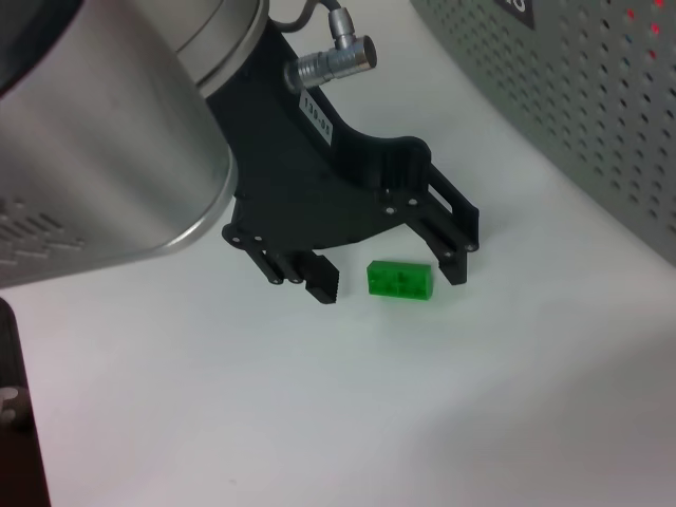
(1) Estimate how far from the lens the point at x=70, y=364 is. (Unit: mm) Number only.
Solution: 375
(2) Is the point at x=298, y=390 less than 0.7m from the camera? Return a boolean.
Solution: True
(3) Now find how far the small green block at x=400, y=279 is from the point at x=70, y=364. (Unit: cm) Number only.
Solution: 20.2
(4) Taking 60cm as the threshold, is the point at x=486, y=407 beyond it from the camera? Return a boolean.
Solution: False
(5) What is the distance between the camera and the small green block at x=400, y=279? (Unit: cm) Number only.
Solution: 32.1
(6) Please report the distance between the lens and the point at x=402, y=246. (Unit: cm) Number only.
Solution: 34.2
